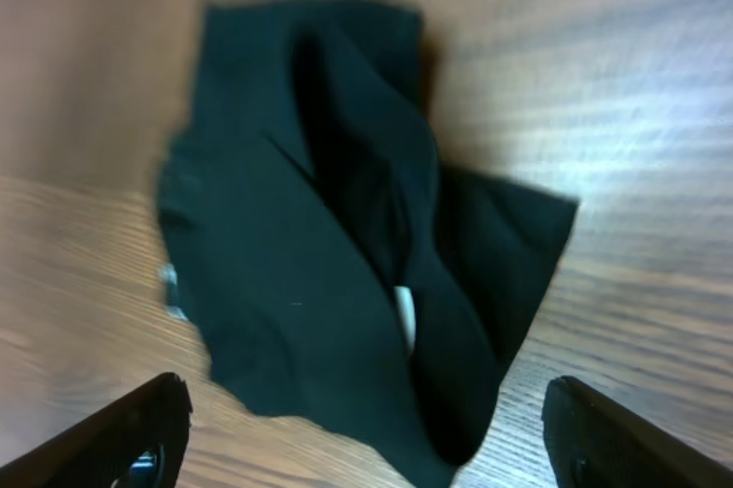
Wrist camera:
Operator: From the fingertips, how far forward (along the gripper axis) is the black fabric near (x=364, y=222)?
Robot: 12.0 centimetres
